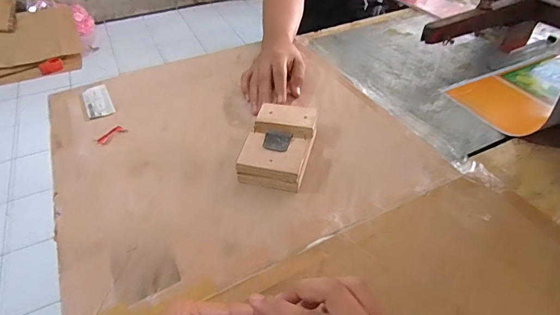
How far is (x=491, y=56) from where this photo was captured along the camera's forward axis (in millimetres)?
693

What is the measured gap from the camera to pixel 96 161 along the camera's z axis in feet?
1.604

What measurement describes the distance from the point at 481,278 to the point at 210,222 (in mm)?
281

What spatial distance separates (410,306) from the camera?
0.335m

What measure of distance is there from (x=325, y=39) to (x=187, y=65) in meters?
0.286

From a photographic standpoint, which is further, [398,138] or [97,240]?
[398,138]

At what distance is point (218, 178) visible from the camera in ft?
1.503

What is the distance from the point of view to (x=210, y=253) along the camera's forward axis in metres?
0.375

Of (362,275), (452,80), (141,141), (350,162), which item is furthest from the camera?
(452,80)

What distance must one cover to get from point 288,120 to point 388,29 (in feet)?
1.391

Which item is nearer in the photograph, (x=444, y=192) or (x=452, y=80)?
(x=444, y=192)

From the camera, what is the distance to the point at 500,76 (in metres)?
0.634

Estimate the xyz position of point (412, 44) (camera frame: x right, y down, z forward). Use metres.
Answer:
(0.263, -0.225, 0.721)

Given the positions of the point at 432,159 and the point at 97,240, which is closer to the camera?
the point at 97,240

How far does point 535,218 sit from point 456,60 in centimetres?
37.2

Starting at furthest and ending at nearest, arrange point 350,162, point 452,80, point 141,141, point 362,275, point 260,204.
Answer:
point 452,80, point 141,141, point 350,162, point 260,204, point 362,275

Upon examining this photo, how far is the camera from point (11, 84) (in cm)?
233.4

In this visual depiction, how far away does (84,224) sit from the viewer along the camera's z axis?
0.409 metres

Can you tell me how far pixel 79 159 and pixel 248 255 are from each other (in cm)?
28.8

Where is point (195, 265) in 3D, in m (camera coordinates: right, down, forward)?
(-0.086, 0.109, 0.367)

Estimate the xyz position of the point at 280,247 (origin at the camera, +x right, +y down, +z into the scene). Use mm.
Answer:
(1, 94, 380)

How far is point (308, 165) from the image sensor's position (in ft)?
1.534

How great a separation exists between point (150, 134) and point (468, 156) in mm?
444
